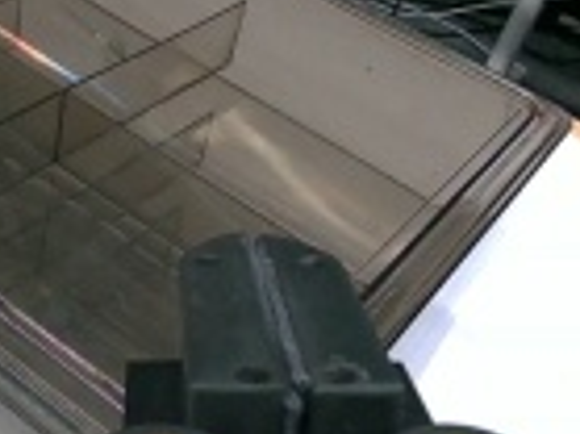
[INFO] the point at (x=469, y=114) / the point at (x=298, y=256) distance (inches): 5
[INFO] the point at (x=523, y=60) observed depth (inches): 81
[INFO] the point at (x=60, y=427) z-depth (inches): 3
[INFO] less depth (the point at (x=490, y=394) vs the point at (x=298, y=256)): point at (x=298, y=256)
[INFO] measured depth of the point at (x=577, y=73) (inches): 82
[INFO] measured depth of the point at (x=469, y=114) (inches): 8
